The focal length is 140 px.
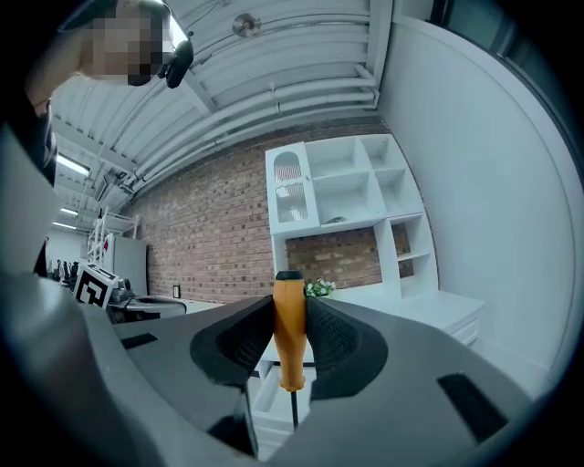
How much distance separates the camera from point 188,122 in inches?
50.44

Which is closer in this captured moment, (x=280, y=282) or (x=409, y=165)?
(x=280, y=282)

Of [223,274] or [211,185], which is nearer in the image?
[223,274]

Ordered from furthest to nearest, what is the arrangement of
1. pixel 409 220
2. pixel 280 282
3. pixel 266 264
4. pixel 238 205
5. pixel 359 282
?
pixel 238 205
pixel 266 264
pixel 359 282
pixel 409 220
pixel 280 282

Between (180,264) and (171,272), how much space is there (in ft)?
0.73

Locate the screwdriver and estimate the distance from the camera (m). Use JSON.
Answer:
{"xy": [290, 329], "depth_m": 0.096}

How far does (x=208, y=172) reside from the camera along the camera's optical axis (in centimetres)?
146.7

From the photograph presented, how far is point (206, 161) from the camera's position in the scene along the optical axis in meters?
1.52

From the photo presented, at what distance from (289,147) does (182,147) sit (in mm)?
1519

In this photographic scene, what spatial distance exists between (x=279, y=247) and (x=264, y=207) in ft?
1.53

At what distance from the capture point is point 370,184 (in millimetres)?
821

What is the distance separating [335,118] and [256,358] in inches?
75.07

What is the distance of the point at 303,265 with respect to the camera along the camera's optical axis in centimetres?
106.3

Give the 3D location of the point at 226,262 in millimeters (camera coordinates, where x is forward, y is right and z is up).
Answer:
(1201, -606, -286)

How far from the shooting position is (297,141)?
4.240 ft

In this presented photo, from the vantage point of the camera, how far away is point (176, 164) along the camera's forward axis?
1456 mm

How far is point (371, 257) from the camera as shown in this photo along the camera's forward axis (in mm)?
970

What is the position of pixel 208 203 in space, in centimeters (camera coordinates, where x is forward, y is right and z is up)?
(137.0, -91.6, 30.6)
